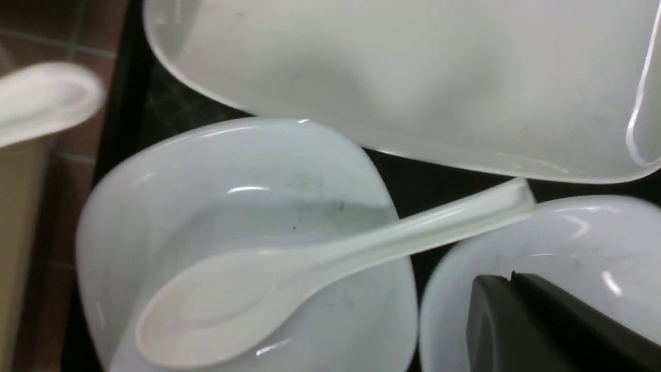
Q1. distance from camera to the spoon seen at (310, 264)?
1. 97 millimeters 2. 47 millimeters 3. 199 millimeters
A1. 3

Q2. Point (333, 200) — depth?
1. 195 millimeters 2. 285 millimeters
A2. 1

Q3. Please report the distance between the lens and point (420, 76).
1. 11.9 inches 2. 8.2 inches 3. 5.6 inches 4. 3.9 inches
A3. 2

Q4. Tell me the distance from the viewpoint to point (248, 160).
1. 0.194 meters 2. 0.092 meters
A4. 1

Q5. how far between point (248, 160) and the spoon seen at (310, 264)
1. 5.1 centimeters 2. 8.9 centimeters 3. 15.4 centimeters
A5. 1

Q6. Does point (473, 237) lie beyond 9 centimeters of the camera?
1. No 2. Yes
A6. 2

